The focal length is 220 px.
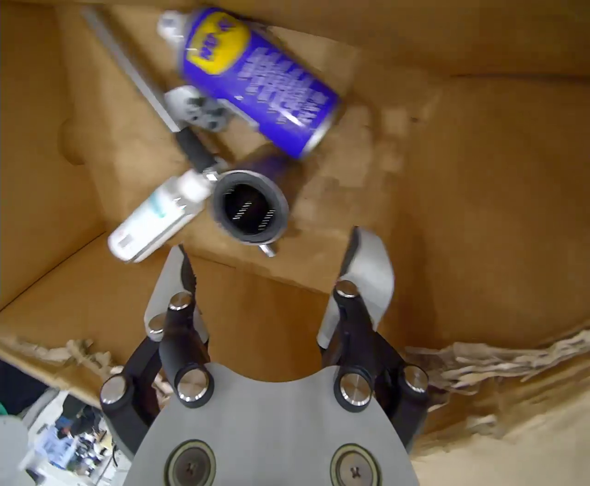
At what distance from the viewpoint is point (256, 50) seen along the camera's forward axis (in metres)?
0.110

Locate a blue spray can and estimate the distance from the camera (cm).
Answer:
(258,78), 11.3 cm

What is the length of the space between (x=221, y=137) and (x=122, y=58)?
0.081m

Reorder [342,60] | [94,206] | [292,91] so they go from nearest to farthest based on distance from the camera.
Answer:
1. [292,91]
2. [342,60]
3. [94,206]

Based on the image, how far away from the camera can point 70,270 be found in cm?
21.7

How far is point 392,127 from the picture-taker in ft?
0.490

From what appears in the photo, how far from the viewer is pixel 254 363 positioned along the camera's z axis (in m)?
0.188

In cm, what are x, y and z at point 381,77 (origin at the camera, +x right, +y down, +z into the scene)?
(6.6, -10.4, 13.5)

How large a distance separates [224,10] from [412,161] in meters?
0.147

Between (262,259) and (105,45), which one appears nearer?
(105,45)

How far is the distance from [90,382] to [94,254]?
0.137 m

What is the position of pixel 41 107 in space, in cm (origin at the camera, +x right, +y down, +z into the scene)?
(-19.2, -10.7, 16.6)

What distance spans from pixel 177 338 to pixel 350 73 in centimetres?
17.4

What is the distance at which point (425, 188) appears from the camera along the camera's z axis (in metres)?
0.135

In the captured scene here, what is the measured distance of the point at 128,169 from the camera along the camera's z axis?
0.213m

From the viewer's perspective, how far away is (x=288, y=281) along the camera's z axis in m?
0.256

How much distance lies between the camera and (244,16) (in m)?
0.118

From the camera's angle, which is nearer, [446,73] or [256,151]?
[446,73]
